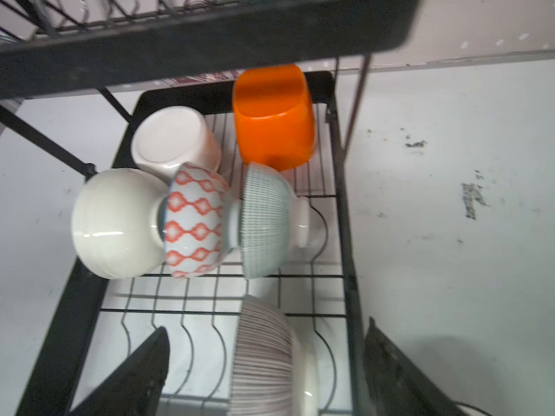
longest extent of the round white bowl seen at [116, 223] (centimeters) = 10.3
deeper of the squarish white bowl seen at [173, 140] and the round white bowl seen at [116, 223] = squarish white bowl
